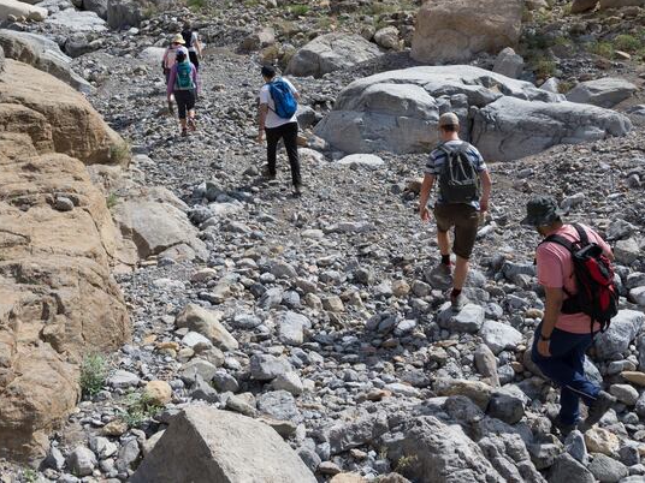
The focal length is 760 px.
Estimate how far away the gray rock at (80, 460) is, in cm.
343.6
